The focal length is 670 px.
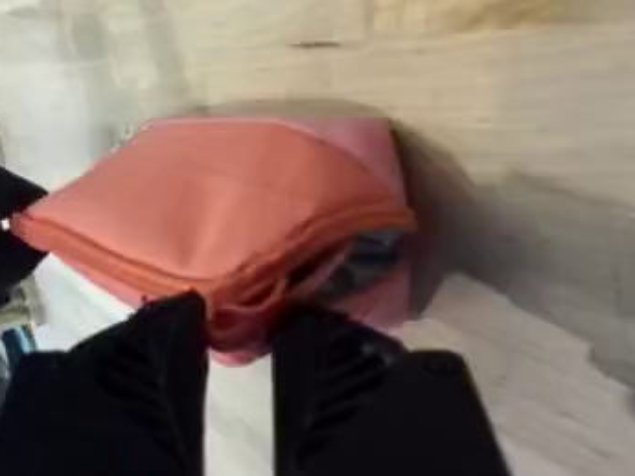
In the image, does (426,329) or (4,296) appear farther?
(4,296)

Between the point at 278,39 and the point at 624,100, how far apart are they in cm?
14.5

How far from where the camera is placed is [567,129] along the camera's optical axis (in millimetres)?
188

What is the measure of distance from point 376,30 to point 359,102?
27mm

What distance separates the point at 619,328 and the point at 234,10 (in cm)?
19.9

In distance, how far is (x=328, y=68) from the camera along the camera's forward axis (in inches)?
10.10

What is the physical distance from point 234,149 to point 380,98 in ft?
0.176

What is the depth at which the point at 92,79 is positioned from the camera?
0.464 meters

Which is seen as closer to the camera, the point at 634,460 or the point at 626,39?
the point at 626,39

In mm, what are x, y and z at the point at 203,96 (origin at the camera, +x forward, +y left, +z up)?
(341, 58, 72)

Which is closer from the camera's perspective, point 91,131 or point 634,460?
point 634,460

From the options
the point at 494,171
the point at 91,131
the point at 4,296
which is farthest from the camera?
the point at 91,131

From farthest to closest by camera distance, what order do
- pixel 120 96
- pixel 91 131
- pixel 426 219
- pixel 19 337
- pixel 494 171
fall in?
pixel 19 337
pixel 91 131
pixel 120 96
pixel 426 219
pixel 494 171

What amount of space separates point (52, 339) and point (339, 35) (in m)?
0.772

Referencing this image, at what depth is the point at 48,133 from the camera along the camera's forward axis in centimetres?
59.2

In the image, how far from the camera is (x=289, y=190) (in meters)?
0.218

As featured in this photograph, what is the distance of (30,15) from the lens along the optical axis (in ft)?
1.752

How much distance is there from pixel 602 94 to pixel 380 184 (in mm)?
68

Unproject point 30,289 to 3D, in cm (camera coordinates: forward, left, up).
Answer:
(87.6, 39.0, -7.0)

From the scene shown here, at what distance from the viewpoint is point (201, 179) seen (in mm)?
236

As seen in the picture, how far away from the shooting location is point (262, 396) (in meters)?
0.390

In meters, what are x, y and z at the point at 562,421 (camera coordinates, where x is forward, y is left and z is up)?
(0.218, -0.075, -0.057)

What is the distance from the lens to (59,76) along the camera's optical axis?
51.9cm
